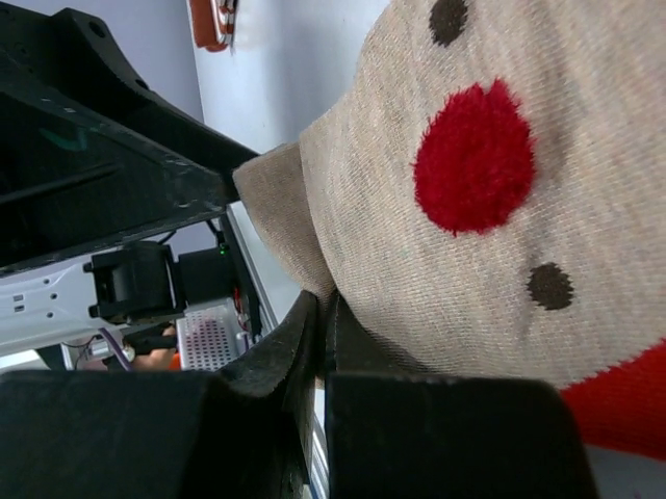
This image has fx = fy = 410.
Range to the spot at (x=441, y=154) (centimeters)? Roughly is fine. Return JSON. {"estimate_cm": 6}
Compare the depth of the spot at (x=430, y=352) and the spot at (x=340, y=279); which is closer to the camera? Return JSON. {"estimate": "spot at (x=430, y=352)"}
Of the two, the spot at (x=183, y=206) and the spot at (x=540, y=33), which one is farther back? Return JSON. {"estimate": "spot at (x=183, y=206)"}
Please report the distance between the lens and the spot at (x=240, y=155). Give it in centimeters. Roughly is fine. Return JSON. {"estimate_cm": 17}
